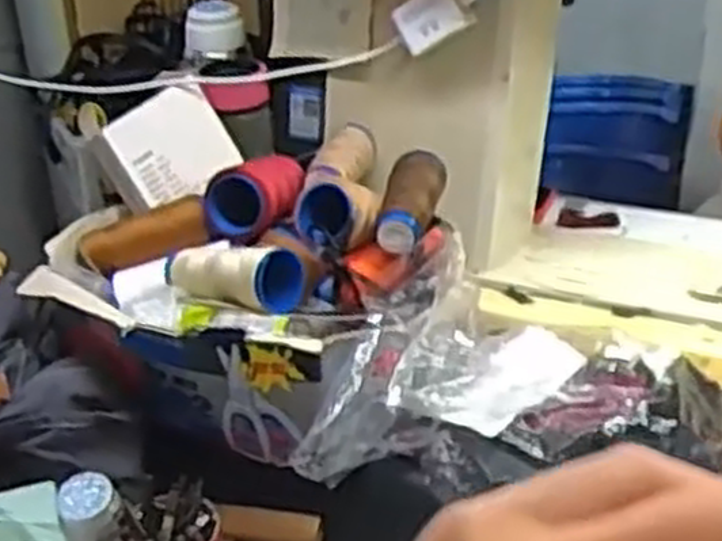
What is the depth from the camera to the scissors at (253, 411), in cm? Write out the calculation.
Edge pixels: (264, 350), (264, 465)
True span across the line of sight ≈ 7.6 cm
Apparent span = 465 − 350 = 115 px
Focal length ≈ 1070 px
Depth = focal length × true span ÷ apparent span = 1070 × 7.6 ÷ 115 = 70.7 cm
